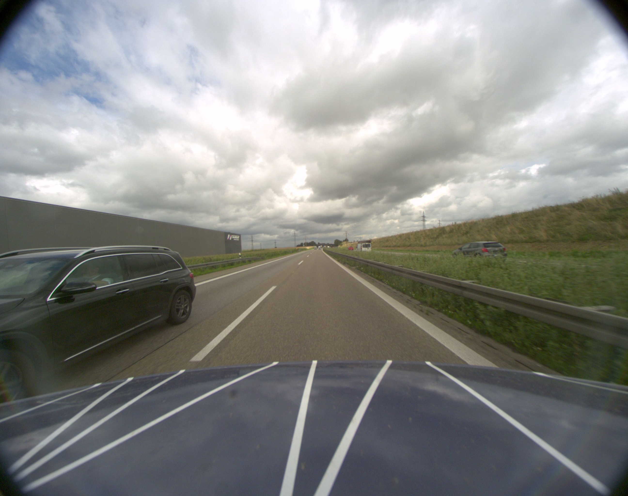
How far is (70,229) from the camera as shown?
166 ft

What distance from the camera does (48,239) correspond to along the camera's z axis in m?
46.4

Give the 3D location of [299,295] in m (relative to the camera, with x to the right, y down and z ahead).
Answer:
(-0.57, 1.60, 7.78)

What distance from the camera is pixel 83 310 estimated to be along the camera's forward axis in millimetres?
2810

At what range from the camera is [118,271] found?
3.79m

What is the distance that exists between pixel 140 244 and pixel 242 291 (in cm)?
8123

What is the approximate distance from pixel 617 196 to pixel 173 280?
3520 centimetres

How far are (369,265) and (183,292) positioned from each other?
9045 millimetres

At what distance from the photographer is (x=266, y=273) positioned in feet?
49.8

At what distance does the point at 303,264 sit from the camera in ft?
72.6

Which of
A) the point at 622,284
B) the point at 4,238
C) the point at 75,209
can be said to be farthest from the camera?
the point at 75,209

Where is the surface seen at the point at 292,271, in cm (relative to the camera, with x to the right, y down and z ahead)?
(-162, 149, 1557)

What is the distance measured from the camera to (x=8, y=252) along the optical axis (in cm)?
4032

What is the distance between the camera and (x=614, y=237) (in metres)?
16.9

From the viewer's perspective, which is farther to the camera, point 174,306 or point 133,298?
point 174,306

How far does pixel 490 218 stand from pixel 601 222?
62.7 ft

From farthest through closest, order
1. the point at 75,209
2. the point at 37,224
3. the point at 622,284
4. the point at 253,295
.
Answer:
the point at 75,209 → the point at 37,224 → the point at 253,295 → the point at 622,284

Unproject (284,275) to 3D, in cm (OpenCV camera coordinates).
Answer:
(-191, 153, 1363)

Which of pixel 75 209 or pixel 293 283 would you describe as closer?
pixel 293 283

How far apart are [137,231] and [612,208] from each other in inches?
3798

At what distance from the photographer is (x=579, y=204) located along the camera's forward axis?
2337 cm

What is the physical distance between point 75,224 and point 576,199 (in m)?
89.3
